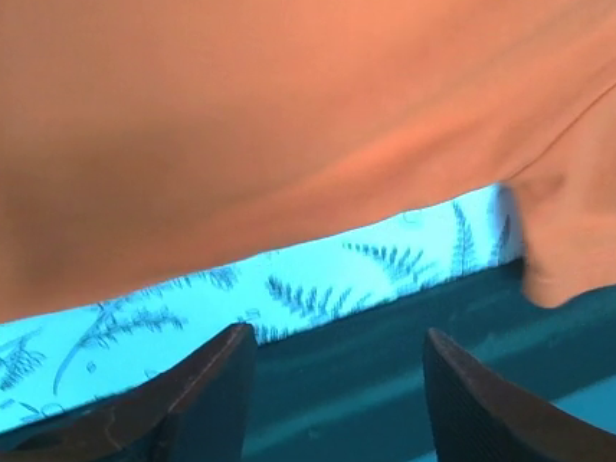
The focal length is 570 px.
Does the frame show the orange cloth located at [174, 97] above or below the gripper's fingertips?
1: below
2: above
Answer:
2
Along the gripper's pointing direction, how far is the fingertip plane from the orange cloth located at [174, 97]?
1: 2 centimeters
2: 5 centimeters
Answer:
2
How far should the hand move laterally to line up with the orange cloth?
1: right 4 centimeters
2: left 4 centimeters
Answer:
2
